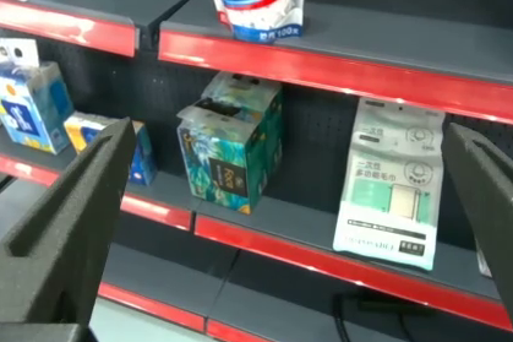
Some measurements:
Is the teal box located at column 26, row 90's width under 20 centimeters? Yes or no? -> Yes.
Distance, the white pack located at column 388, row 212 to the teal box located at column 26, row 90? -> 71.5 centimeters.
